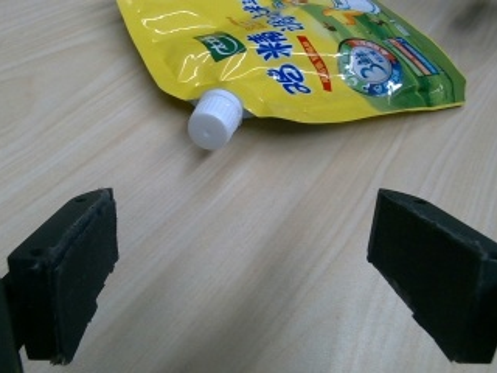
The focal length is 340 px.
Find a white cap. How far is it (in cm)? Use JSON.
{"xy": [215, 120], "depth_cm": 14.1}
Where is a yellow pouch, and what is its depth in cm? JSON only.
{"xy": [306, 61], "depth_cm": 18.6}
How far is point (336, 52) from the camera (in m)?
0.192
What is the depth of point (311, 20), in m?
0.206
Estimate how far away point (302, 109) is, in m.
0.166
